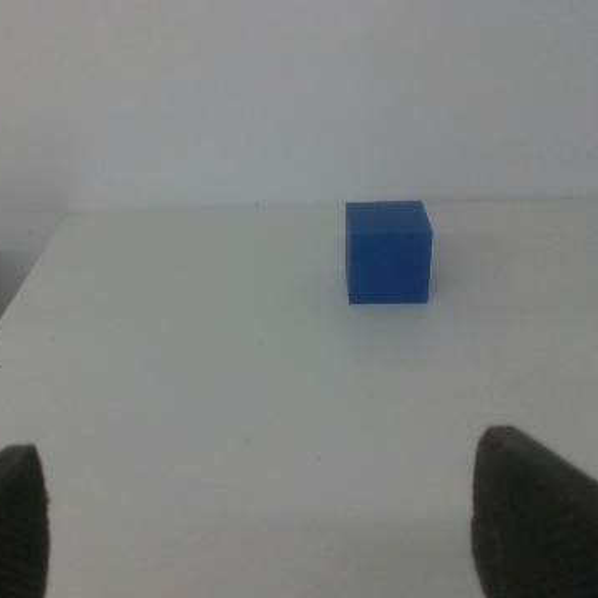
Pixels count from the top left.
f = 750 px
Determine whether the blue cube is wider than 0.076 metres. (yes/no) no
